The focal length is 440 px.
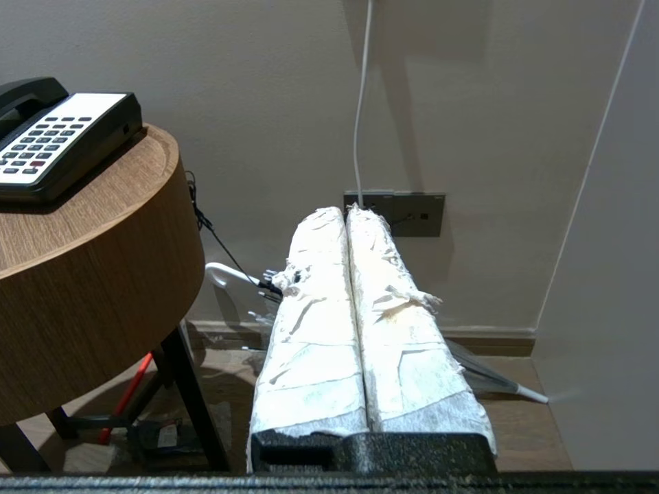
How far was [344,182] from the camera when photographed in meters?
0.770

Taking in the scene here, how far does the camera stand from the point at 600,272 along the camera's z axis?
0.694 meters

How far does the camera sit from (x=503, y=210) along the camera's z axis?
2.579 ft

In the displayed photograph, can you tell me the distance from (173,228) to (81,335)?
5.41 inches

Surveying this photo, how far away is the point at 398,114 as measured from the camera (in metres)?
0.693

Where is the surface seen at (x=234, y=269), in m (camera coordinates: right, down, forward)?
(-0.192, 0.046, 0.874)

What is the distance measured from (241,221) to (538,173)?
523 millimetres

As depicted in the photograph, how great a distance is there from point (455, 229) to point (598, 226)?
0.727 feet

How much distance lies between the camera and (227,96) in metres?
0.687

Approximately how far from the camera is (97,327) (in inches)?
15.55

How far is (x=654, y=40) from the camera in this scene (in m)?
0.562

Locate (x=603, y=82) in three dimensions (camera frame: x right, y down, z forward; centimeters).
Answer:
(39.4, -23.8, 65.1)

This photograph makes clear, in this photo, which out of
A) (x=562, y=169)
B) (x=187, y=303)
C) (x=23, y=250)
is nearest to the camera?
(x=23, y=250)

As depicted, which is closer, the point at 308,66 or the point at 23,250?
the point at 23,250

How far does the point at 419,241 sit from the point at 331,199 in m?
0.186

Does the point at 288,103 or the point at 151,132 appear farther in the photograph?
the point at 288,103

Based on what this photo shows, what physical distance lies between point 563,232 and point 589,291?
0.128m

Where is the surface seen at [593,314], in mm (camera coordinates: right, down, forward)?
(419, 108, 717)

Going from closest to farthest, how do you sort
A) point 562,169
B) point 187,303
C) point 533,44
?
point 187,303
point 533,44
point 562,169

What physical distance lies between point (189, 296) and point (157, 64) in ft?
1.270

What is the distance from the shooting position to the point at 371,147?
2.391 ft

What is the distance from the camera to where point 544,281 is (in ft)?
2.889

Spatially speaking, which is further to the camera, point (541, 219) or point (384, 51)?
point (541, 219)
